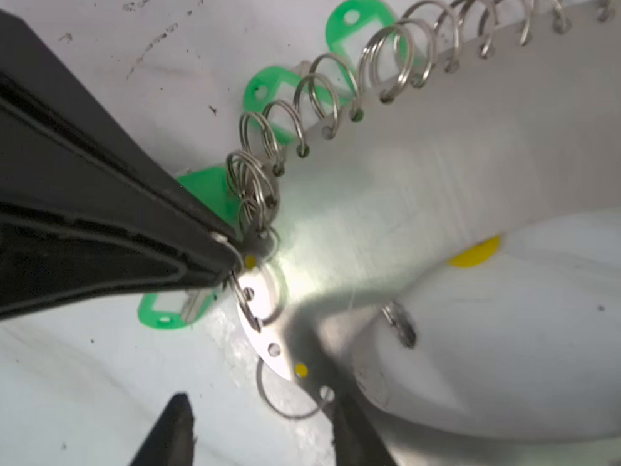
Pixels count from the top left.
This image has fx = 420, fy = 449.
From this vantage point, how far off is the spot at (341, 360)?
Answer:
14.3 centimeters
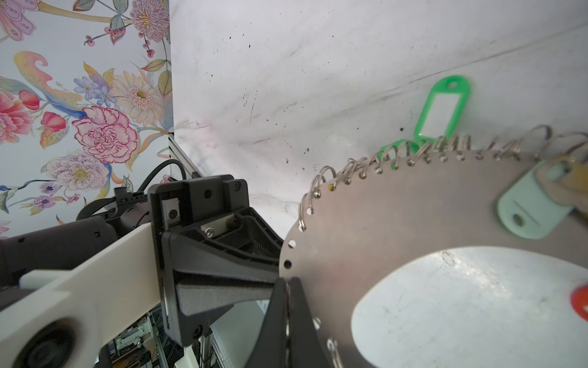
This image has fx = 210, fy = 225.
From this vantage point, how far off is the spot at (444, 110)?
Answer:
14.0 centimeters
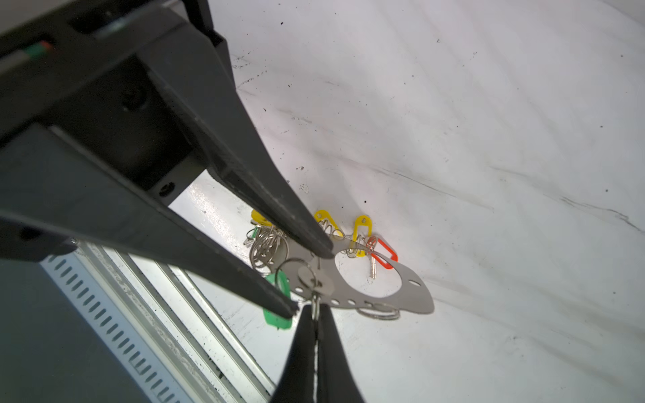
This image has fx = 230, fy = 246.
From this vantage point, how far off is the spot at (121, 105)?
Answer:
6.7 centimeters
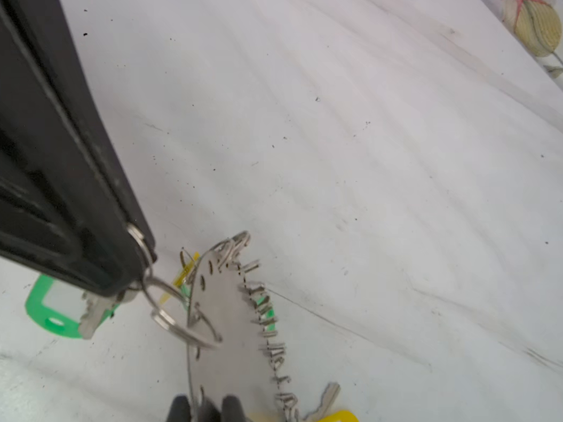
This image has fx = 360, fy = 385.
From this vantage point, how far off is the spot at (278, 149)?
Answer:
29.6 centimeters
